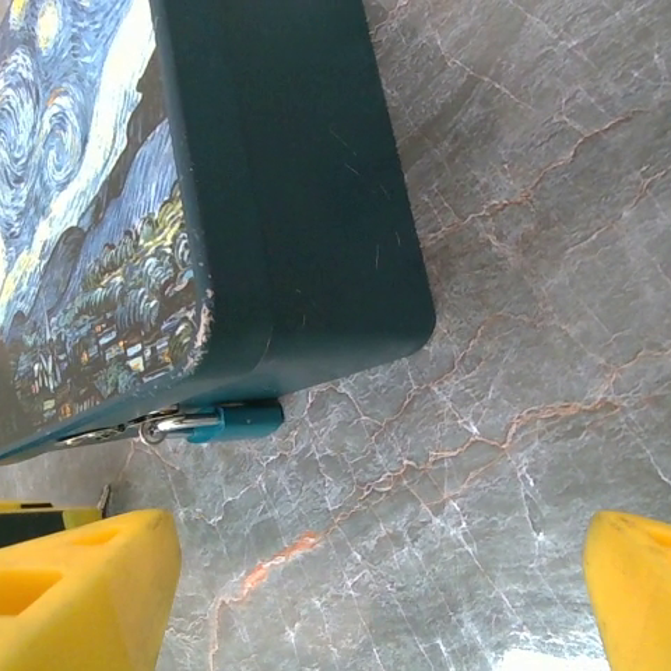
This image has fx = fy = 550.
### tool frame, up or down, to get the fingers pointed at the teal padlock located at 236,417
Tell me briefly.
The gripper should go down.

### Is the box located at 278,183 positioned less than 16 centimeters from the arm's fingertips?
yes

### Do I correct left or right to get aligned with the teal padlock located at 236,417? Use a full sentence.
To line up with the teal padlock located at 236,417, the gripper must shift left.

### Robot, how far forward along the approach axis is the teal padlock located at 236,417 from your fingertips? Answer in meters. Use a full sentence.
The axial distance from the jaws to the teal padlock located at 236,417 is 0.082 meters.

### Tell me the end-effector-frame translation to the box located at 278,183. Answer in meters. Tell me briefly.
Shift 0.022 meters left, 0.049 meters up and 0.051 meters forward.

